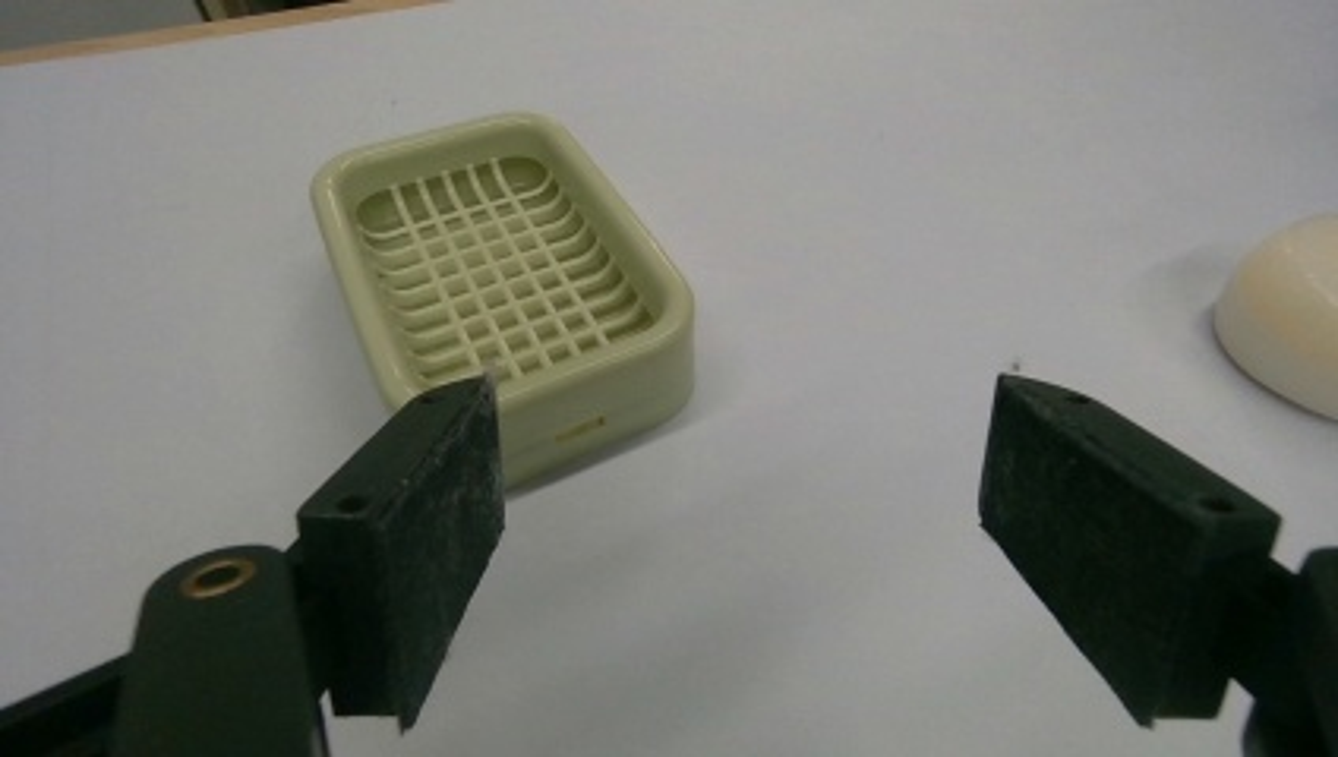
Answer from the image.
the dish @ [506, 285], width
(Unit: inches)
About 3.3 in
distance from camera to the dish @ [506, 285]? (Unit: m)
About 0.208 m
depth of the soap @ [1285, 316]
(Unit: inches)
About 7.9 in
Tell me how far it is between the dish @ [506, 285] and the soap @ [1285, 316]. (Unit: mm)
About 231 mm
